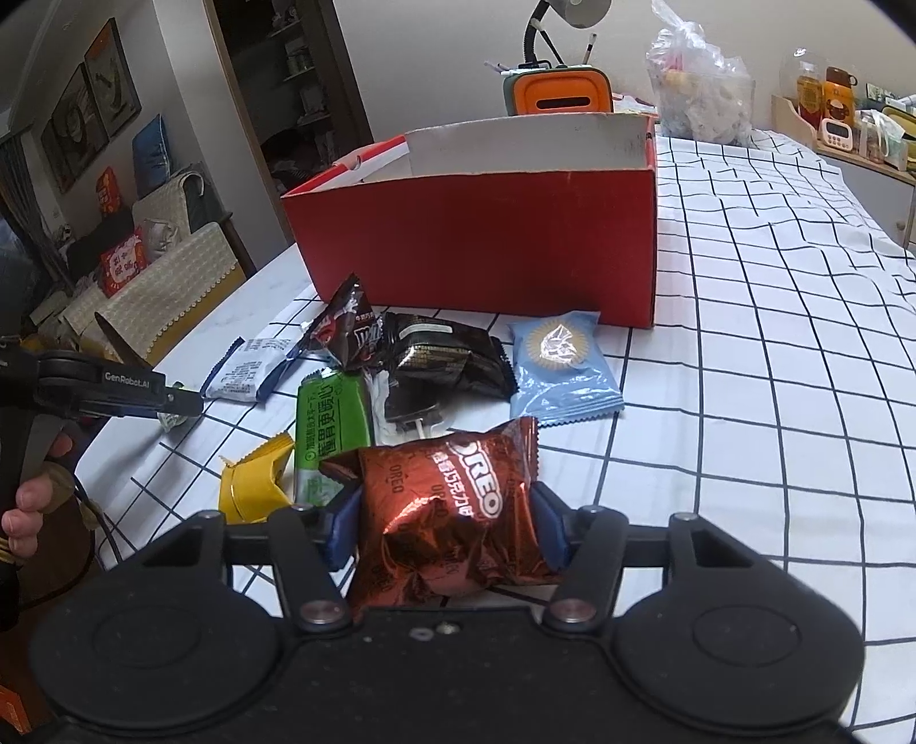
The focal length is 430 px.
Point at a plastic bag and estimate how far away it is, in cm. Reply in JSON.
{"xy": [699, 86], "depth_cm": 49.0}
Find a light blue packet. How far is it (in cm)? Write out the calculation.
Position in the image: (564, 369)
Edges: (515, 375), (608, 363)
Apparent size = √((608 - 515)² + (375 - 363)²) = 94 px
True size ≈ 5.2 cm
Distance from the camera = focal length · true size / apparent size = 430 · 5.2 / 94 = 23.8 cm
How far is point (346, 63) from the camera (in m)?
2.117
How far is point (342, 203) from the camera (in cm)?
27.4
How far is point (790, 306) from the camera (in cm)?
23.6
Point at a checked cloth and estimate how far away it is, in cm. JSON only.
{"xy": [773, 344], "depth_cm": 21.6}
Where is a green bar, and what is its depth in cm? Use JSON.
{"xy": [331, 424], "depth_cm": 22.2}
